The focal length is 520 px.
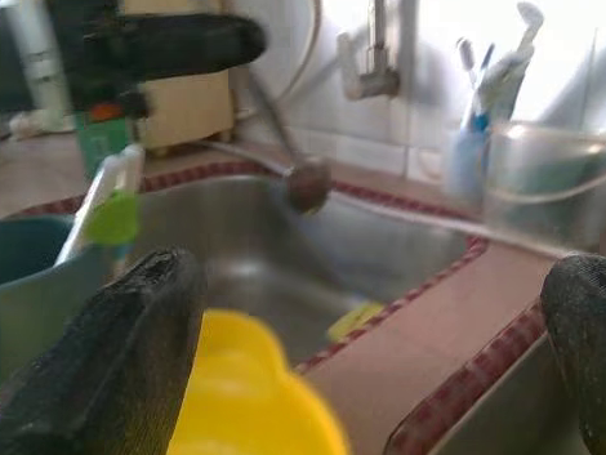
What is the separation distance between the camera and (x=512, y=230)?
0.420 metres

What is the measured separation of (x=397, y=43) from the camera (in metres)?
0.589

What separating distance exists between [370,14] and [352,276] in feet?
0.975

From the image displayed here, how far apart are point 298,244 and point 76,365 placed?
0.608 metres

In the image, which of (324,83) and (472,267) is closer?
(472,267)

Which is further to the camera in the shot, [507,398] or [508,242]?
[508,242]

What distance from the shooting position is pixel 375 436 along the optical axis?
9.73 inches

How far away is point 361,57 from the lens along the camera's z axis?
0.588 meters

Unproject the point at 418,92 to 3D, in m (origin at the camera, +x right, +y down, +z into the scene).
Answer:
(0.132, -0.154, 0.589)

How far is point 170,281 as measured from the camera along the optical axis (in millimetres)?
86

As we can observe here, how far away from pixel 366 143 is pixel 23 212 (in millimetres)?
404

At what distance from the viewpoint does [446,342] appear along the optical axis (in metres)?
0.316

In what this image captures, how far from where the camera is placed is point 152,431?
75 millimetres

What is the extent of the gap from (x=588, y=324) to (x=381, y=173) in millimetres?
575

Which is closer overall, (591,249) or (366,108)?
(591,249)

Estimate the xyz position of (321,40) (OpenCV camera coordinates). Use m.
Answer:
(0.025, -0.239, 0.668)

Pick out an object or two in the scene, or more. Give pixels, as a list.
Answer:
- thin metal spoon (303, 182)

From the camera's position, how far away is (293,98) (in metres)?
0.737
